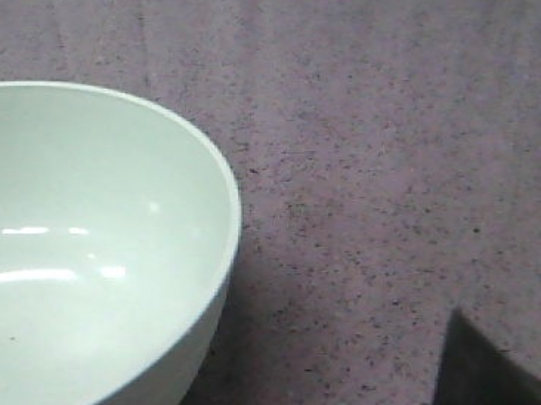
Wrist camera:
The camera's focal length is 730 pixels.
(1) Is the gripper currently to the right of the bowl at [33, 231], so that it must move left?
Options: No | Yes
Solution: Yes
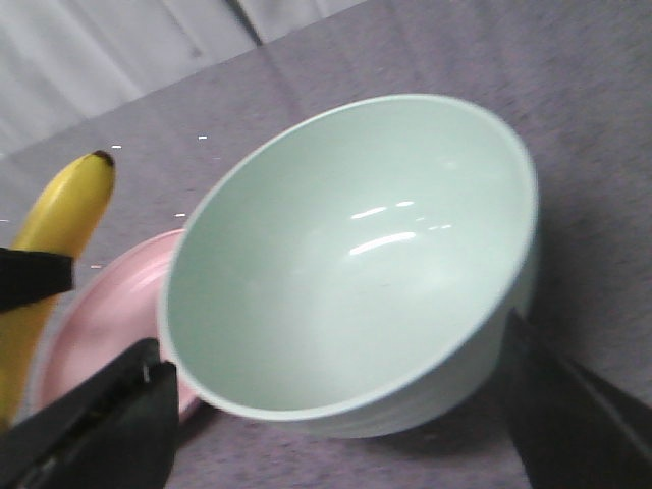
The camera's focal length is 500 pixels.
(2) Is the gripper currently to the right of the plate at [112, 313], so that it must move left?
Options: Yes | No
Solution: Yes
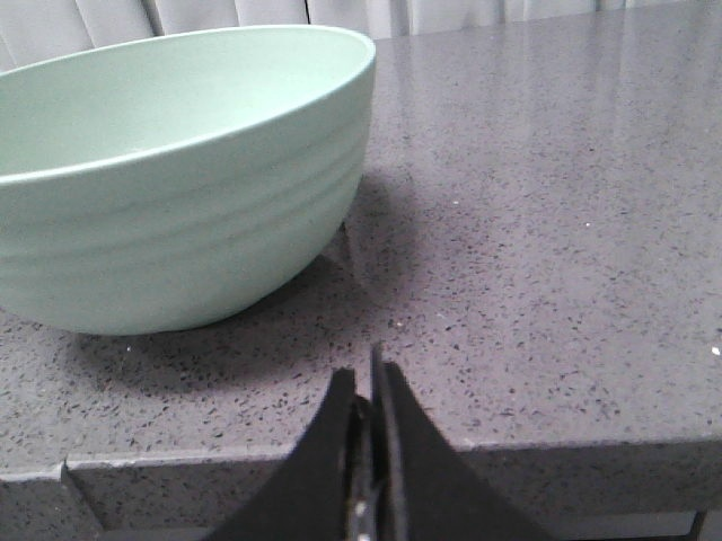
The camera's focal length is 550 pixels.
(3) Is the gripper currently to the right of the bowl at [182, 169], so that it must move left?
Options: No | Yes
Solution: Yes
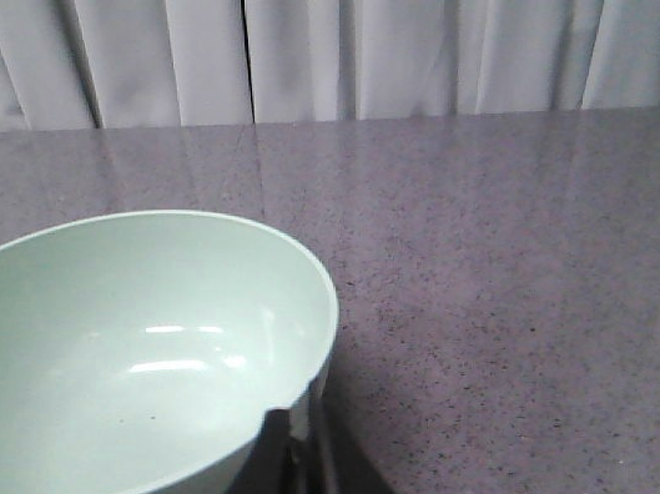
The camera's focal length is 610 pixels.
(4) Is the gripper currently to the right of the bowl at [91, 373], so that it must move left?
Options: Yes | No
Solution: Yes
